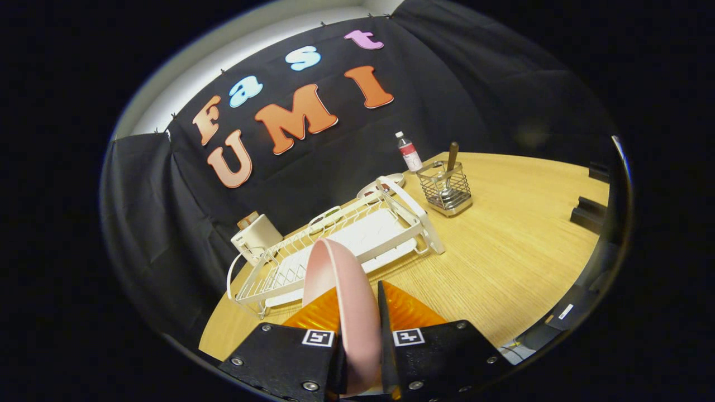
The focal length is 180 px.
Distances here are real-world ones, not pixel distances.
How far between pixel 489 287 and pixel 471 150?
0.889 metres

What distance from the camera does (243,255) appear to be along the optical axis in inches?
21.48

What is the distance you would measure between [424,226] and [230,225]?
1038 mm

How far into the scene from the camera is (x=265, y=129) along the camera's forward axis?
708 mm

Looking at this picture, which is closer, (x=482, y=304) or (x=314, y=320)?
(x=314, y=320)

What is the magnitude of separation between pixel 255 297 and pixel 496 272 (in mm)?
384

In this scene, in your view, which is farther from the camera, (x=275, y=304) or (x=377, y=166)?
(x=377, y=166)

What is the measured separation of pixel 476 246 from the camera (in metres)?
0.237

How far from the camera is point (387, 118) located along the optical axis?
0.739 metres

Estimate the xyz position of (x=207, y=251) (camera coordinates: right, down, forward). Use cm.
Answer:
(-84.3, 27.2, 70.8)

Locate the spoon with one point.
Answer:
[449,167]

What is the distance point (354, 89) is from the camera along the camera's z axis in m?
0.682

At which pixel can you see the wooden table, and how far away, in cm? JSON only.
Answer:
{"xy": [503, 251], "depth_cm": 19.4}

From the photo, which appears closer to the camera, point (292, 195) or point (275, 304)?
point (275, 304)

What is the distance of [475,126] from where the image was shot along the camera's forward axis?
29.13 inches

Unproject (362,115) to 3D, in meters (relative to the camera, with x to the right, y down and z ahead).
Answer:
(0.007, -0.482, 0.728)

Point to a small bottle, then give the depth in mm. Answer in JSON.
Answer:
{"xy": [409, 152], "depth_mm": 641}

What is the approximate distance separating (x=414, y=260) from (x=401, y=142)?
546 millimetres

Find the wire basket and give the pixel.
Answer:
(445, 190)

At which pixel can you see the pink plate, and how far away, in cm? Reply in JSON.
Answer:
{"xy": [342, 291], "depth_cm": 10.1}

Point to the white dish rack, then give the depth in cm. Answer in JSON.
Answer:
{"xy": [341, 237], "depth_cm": 50.1}

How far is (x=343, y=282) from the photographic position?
4.24 inches

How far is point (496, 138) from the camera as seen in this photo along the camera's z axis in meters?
0.717
